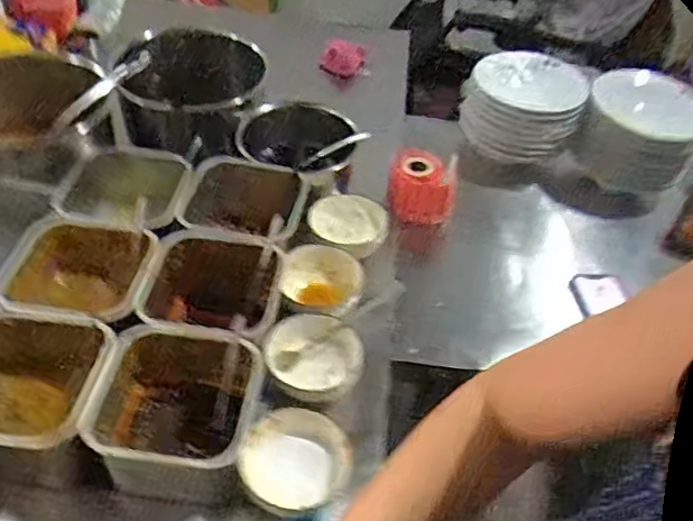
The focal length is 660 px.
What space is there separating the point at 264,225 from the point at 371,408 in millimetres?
376

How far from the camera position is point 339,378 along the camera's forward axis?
799mm

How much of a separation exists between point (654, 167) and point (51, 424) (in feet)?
3.257

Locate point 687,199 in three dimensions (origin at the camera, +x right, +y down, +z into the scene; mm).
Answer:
(570, -102, 1101)

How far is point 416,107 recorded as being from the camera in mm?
2839

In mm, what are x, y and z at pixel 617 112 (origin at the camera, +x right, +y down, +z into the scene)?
(456, -248, 1109)

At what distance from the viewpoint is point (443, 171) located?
1.051 meters

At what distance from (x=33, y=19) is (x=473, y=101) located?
2.850ft

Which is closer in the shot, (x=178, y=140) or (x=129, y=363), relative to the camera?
(x=129, y=363)

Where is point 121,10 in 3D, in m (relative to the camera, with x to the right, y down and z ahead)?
(-0.502, -0.557, 1.471)

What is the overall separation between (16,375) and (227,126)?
511 millimetres

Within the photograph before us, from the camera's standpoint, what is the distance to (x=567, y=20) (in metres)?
2.167

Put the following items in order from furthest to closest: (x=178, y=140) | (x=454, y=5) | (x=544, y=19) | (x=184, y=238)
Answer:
(x=454, y=5), (x=544, y=19), (x=178, y=140), (x=184, y=238)

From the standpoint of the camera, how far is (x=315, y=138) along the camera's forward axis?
1.073 m

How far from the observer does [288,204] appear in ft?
3.414

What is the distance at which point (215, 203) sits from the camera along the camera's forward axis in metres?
1.042

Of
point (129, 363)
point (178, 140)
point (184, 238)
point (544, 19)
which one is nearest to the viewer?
point (129, 363)

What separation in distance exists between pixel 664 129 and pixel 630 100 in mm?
76

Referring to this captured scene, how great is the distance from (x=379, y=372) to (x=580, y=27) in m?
1.746

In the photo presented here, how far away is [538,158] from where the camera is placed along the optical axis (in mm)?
1141

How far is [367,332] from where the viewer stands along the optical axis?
2.841ft

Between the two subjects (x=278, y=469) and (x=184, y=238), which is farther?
(x=184, y=238)
